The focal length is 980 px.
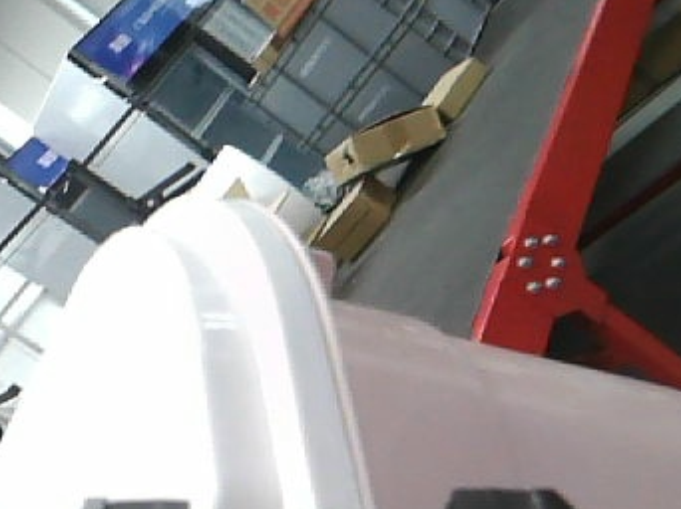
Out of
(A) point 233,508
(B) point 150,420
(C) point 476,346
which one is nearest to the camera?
(A) point 233,508

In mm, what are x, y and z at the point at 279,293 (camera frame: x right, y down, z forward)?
(-10, 6, 163)

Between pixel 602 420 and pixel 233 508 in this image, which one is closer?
pixel 233 508

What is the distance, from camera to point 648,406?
331mm

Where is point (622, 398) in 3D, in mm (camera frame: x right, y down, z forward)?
(94, 48, 332)

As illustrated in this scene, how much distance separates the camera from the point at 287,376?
14.6cm

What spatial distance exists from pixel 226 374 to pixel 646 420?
0.674 ft

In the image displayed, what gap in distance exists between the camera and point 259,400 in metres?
0.144

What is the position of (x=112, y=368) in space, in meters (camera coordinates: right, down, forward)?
(-0.048, 0.024, 0.208)

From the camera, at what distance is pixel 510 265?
1123 mm

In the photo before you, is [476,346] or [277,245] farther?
[476,346]

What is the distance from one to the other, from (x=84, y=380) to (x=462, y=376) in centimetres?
10.1

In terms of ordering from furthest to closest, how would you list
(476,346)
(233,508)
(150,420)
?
(476,346) → (150,420) → (233,508)

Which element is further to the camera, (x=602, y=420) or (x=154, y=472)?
(x=602, y=420)

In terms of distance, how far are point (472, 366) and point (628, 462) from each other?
5.5 cm

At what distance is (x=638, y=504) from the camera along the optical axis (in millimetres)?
276

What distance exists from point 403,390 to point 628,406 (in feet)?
0.379

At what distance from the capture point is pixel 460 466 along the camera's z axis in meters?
0.238

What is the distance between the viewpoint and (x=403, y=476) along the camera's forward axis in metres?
0.219

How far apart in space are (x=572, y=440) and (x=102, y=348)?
0.139 meters

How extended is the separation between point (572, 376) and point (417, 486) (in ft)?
0.410

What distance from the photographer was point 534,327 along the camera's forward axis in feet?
3.613

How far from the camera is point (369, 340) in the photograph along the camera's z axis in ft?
0.849
